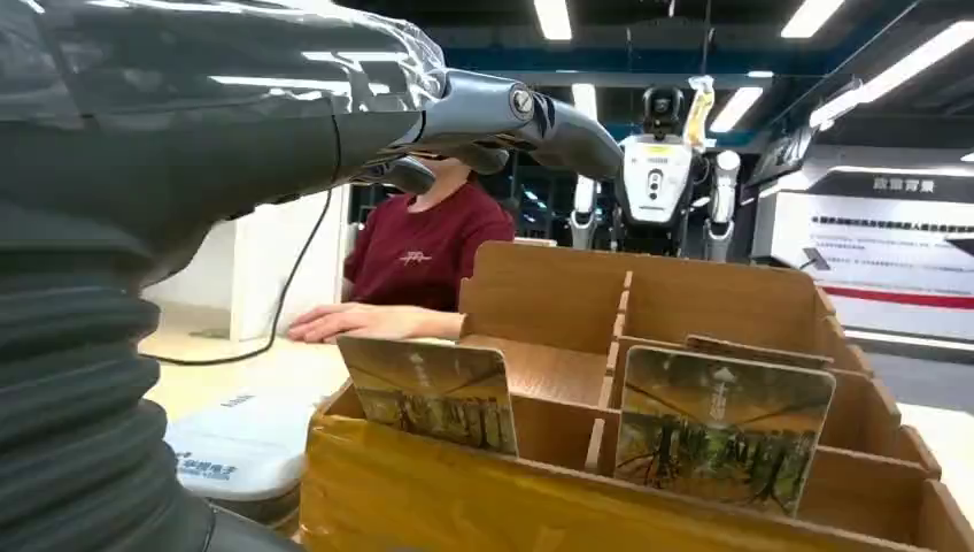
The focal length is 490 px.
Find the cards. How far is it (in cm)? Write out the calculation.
Pixel: (717, 429)
Endpoints: (621, 406), (815, 445)
Span in pixels = sqrt((815 - 621)^2 + (445 - 406)^2) = 198 px
Actual span: about 5.7 cm
Distance = focal length * actual span / span in pixels = 490 * 5.7 / 198 = 14.1 cm
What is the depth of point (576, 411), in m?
0.182
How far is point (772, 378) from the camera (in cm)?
13.8
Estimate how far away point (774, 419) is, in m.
0.143
